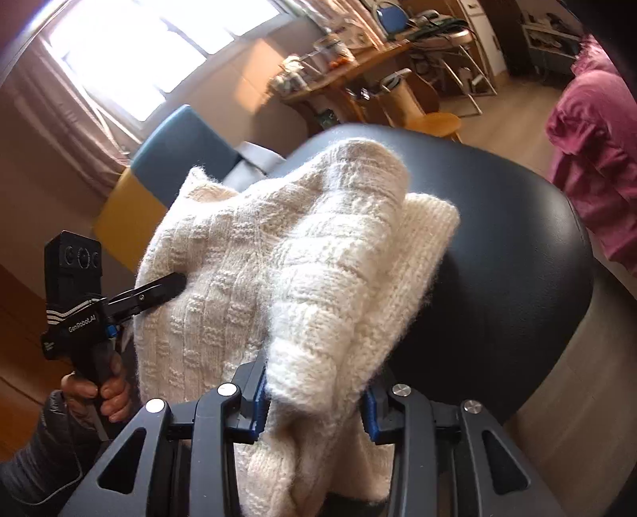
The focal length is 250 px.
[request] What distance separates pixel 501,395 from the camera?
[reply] 10.7 cm.
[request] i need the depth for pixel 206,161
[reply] 90.2 cm from the camera.
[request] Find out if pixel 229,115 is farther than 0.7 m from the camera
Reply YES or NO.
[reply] YES.
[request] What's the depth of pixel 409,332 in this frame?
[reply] Around 16.9 cm.
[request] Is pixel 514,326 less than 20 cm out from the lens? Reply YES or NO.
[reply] YES.
